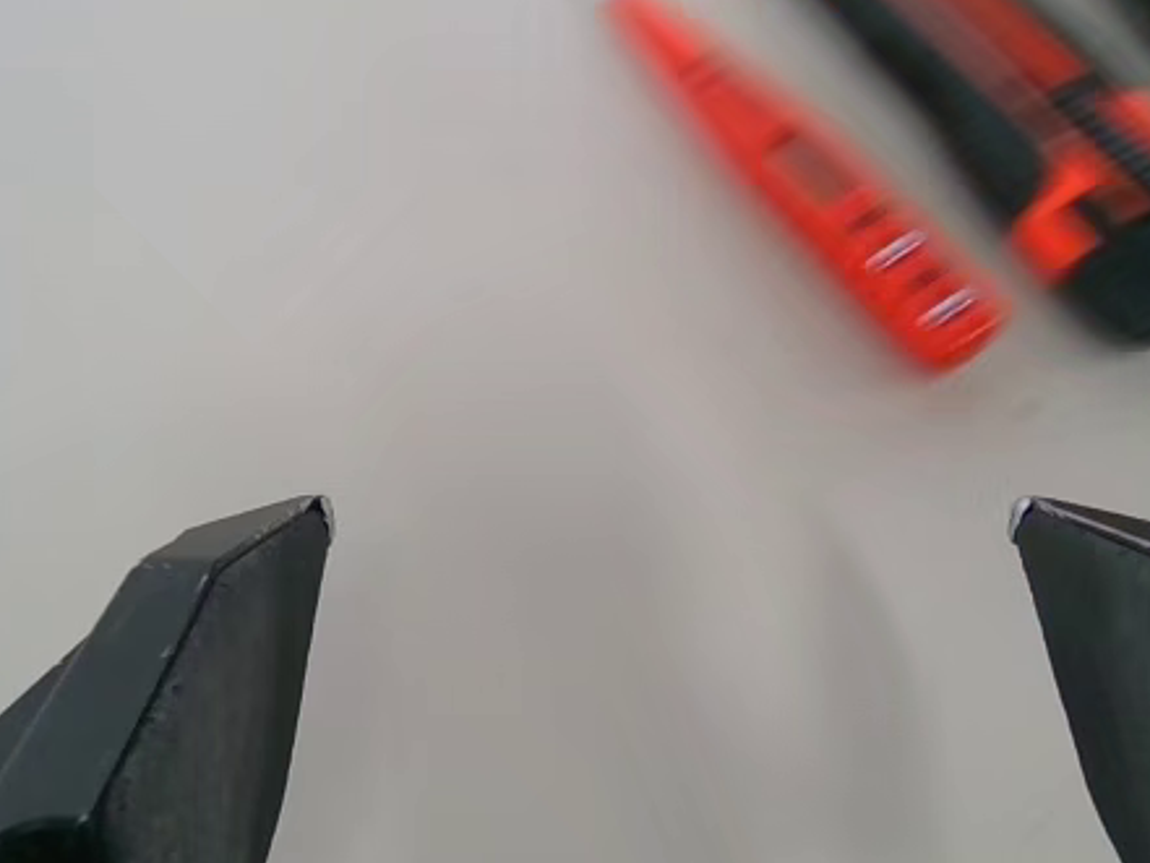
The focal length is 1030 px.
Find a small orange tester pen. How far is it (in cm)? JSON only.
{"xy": [893, 267], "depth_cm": 18.1}
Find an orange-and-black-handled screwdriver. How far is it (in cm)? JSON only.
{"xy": [1091, 175], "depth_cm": 18.4}
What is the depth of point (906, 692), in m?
0.162
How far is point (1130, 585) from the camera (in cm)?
8.2
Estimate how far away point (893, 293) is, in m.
0.180
